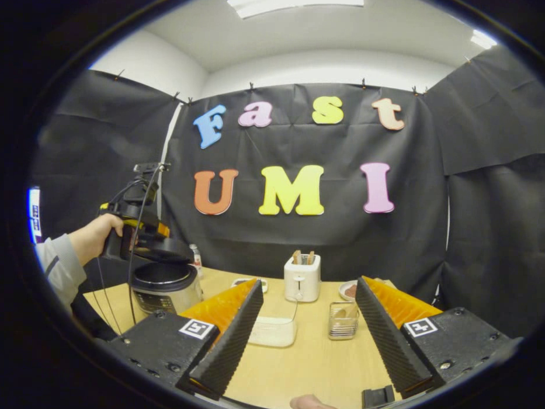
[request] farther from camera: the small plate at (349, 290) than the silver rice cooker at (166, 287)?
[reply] Yes.
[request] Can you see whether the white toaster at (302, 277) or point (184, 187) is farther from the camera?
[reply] Point (184, 187).
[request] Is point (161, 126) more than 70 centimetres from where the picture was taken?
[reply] Yes.
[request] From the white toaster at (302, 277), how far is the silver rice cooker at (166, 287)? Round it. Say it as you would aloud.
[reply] Forty-four centimetres.
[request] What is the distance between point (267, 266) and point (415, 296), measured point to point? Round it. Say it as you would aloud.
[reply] Ninety-one centimetres.
